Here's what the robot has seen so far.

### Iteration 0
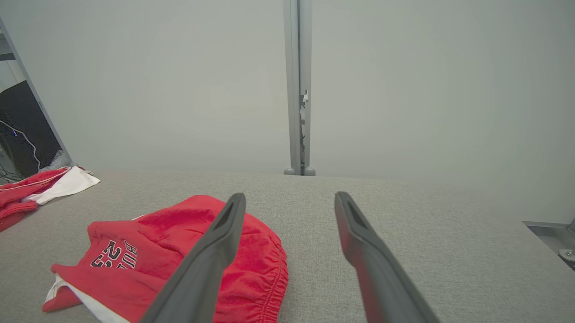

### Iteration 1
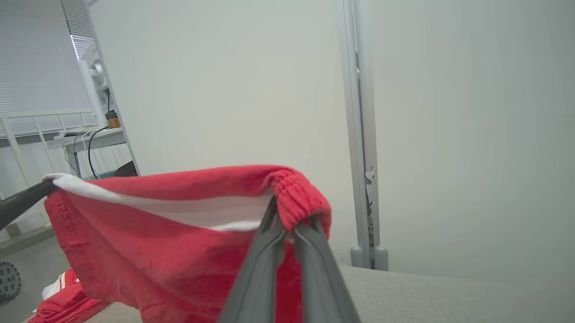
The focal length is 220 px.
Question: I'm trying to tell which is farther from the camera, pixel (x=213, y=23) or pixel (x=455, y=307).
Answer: pixel (x=213, y=23)

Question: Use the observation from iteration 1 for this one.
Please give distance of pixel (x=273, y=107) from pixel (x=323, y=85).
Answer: 17 cm

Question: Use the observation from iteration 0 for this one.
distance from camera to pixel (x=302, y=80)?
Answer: 66 cm

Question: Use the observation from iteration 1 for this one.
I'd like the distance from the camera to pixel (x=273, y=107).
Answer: 69 cm

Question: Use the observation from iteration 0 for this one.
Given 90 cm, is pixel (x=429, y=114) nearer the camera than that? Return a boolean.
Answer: true

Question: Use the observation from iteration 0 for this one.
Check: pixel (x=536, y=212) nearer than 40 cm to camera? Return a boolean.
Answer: false

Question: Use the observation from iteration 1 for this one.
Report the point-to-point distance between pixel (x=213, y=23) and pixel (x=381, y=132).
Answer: 61 cm

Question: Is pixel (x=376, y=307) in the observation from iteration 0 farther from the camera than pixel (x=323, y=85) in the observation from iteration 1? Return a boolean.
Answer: false

